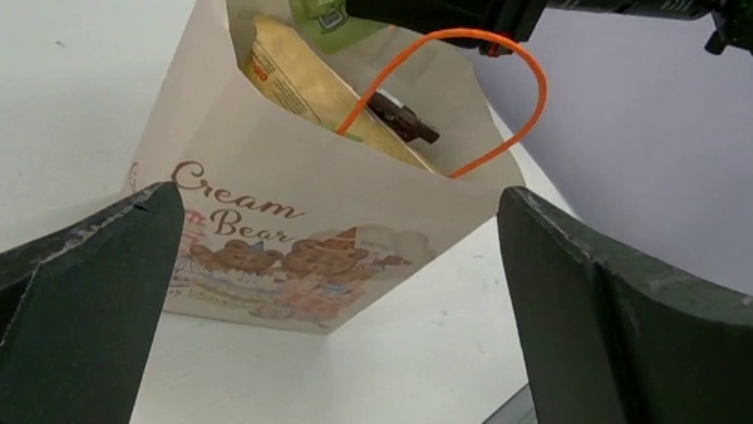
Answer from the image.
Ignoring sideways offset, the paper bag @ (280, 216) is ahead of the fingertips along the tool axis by 11.5 cm.
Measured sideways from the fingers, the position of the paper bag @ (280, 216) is 4.5 cm to the left.
